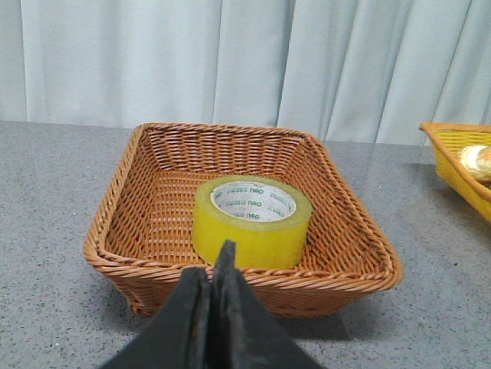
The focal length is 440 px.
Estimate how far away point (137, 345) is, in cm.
7.9
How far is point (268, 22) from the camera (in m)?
0.722
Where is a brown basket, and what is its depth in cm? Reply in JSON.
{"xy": [137, 243], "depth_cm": 42.6}
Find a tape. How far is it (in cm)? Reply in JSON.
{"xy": [261, 213], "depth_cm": 46.5}
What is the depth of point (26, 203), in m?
0.516
